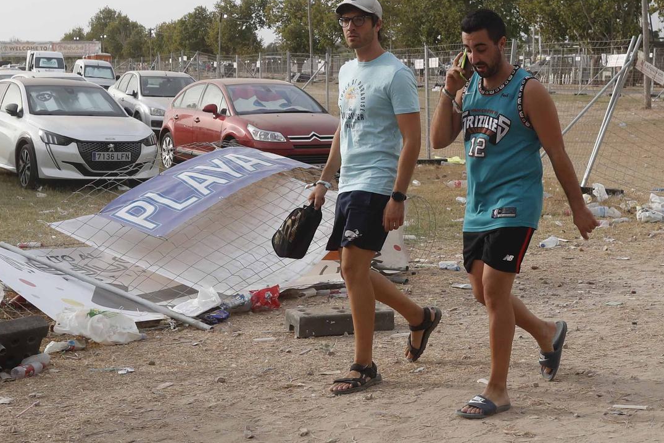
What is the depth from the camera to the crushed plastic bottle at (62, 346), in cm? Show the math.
Opposite edges: (44, 349), (85, 343)
True size parallel to the image plane ≈ 23.7 cm
Size in the image = √((85 − 44)² + (349 − 343)²) = 41 px
Focal length ≈ 1030 px
Depth = focal length × true size / size in the image = 1030 × 23.7 / 41 = 595.4 cm
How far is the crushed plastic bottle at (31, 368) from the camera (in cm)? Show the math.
Opposite edges: (9, 373), (50, 359)
True size parallel to the image plane ≈ 23.0 cm
Size in the image = √((50 − 9)² + (373 − 359)²) = 43 px
Depth = focal length × true size / size in the image = 1030 × 23.0 / 43 = 550.9 cm
